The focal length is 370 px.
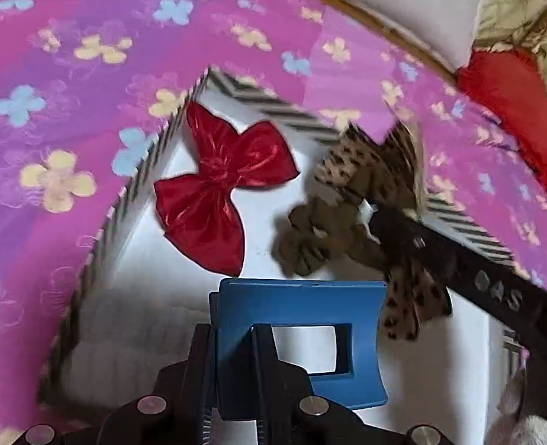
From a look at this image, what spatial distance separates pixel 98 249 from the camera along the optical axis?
0.489 feet

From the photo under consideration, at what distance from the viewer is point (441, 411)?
230 millimetres

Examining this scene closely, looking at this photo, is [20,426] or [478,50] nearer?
[20,426]

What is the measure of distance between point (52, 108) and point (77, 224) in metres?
0.095

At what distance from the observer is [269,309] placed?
0.122m

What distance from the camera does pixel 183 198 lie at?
193 millimetres

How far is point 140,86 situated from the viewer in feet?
0.820

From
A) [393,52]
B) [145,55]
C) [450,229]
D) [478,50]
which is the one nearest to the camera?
[145,55]

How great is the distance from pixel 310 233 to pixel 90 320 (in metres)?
0.127

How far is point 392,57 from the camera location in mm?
467

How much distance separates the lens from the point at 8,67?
0.207 meters

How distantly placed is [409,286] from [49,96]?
0.879 ft

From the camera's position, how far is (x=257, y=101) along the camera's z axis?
0.248 meters

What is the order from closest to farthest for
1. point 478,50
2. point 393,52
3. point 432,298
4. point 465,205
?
point 432,298
point 465,205
point 393,52
point 478,50

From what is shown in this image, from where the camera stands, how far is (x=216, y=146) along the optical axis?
0.220 meters

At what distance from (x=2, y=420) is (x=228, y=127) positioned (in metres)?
0.215

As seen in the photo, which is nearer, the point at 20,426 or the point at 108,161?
the point at 20,426

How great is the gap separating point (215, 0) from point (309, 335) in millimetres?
366

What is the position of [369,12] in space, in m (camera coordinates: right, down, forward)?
(0.205, -0.429, 0.642)

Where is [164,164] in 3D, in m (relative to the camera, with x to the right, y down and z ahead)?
(-0.066, -0.036, 0.212)

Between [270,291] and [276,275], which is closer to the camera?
[270,291]

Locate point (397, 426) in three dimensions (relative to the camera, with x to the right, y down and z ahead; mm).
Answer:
(87, 135, 208)

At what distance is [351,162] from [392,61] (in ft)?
1.072
